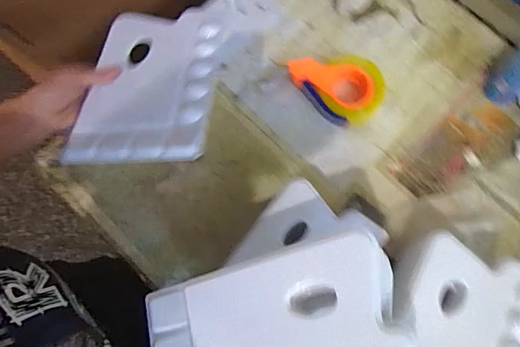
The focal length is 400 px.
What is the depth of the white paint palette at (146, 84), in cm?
49.1
